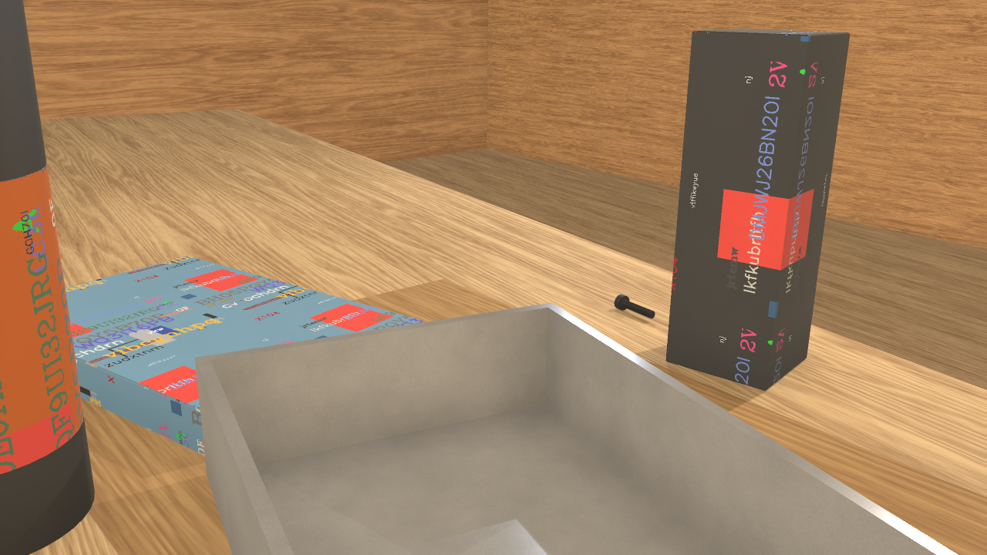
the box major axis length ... 8.1 inches
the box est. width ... 3.5 inches
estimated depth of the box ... 19.6 inches
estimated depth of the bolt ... 25.4 inches
